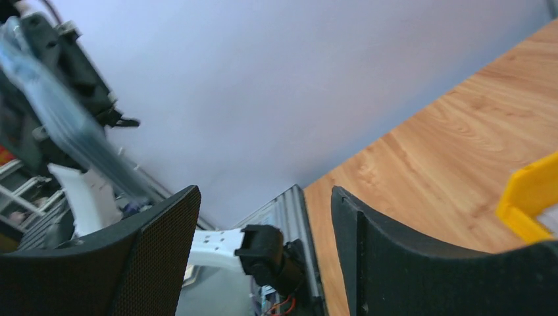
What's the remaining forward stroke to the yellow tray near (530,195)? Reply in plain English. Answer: Projected onto the approach axis, the distance from the fingertips to the yellow tray near (530,195) comes to 10.7 cm.
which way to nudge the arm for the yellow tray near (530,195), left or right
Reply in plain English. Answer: Horizontally, the yellow tray near (530,195) is offset from the gripper to the right.
